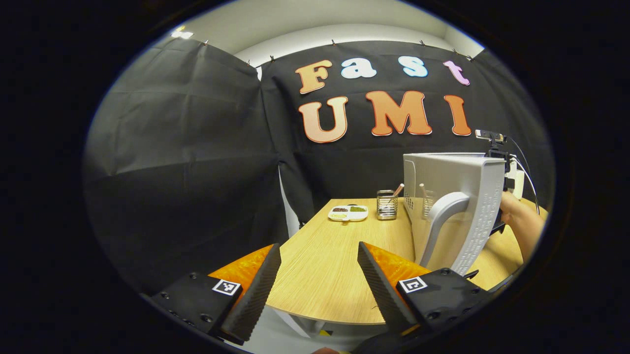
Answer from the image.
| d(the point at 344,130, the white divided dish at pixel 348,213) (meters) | 0.554 |
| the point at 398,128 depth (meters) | 0.770 |
